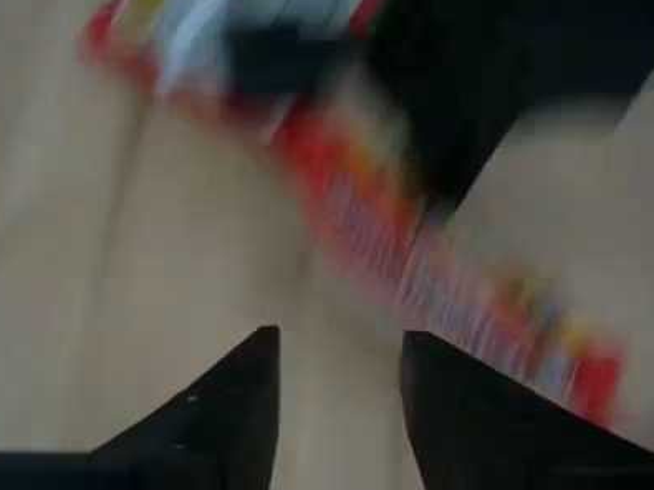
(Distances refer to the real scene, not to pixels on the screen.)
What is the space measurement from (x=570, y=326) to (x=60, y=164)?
0.786 feet

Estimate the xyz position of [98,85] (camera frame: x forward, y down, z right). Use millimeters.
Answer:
(237, -72, -103)

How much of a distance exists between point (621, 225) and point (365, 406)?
0.17 m

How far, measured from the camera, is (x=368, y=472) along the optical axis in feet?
0.69

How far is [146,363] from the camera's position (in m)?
0.20

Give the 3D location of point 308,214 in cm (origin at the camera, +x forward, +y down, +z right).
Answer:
(24.0, -1.3, -0.8)

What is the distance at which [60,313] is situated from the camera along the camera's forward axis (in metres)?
0.20

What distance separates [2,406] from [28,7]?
0.583 ft

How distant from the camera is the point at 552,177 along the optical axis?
0.28 metres

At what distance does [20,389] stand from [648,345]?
27.7 cm

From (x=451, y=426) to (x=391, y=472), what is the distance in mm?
148

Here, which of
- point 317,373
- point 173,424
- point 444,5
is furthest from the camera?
point 317,373

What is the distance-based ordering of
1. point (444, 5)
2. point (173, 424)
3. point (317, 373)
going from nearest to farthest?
point (173, 424), point (444, 5), point (317, 373)

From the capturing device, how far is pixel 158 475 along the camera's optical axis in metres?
0.04

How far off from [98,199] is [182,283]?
51mm

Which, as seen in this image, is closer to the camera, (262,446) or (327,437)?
(262,446)

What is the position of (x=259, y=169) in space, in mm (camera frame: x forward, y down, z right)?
(242, -34, -31)

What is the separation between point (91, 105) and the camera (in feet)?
0.77

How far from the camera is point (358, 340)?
8.98 inches

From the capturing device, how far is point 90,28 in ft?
0.80

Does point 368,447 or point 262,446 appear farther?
point 368,447

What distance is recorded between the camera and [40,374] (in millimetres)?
194

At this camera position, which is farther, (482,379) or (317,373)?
(317,373)
